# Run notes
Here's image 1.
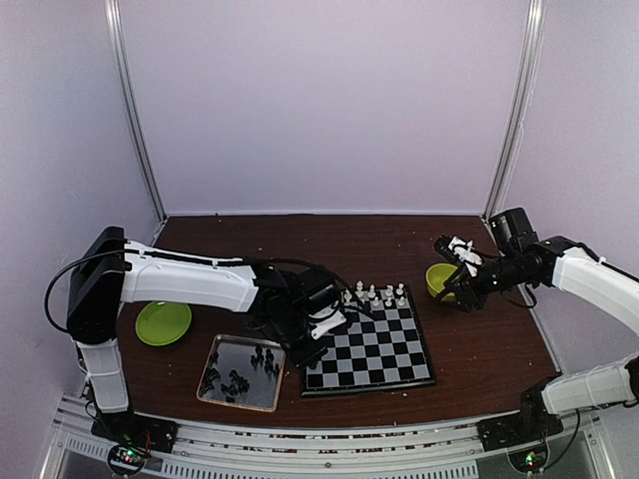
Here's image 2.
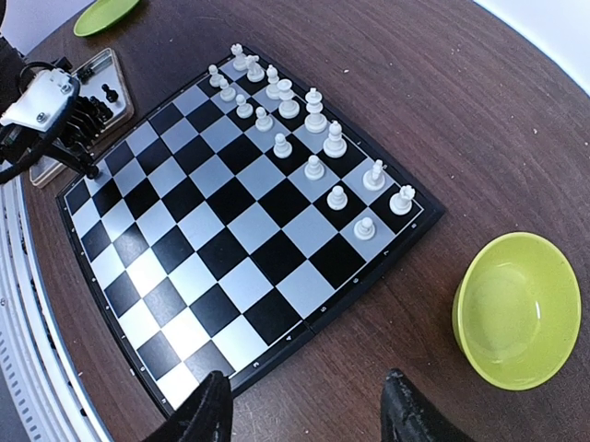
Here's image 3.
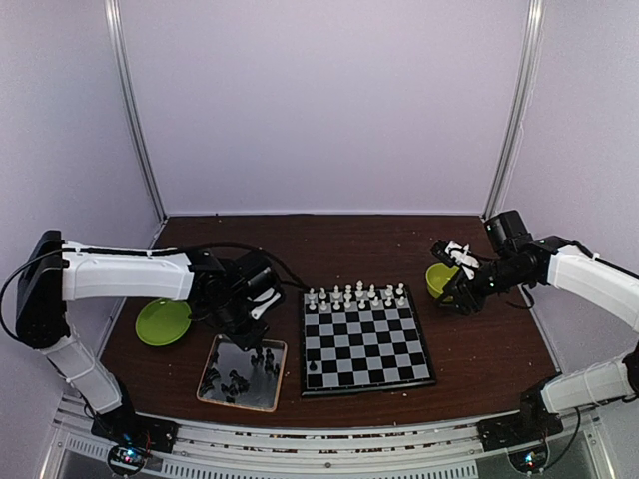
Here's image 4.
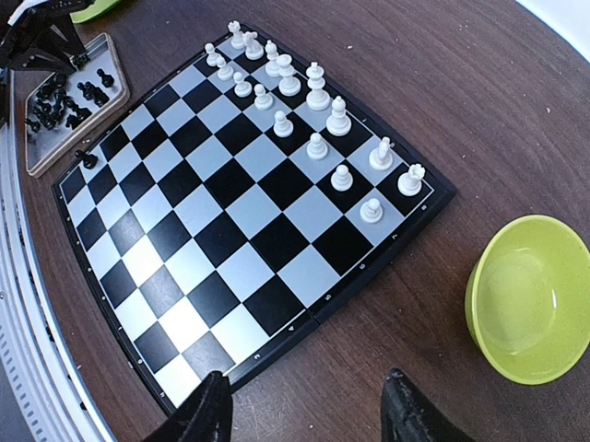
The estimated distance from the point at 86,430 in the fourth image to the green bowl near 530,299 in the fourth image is 0.41 m.
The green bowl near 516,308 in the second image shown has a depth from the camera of 0.21 m.
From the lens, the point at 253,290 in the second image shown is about 0.23 m away.
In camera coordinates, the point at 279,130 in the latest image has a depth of 0.24 m.
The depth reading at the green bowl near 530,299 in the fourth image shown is 0.19 m.
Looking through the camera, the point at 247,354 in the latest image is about 0.20 m away.
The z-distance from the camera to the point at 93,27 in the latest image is 0.38 m.
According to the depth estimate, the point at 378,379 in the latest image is 0.20 m from the camera.
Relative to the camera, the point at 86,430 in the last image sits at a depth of 0.21 m.
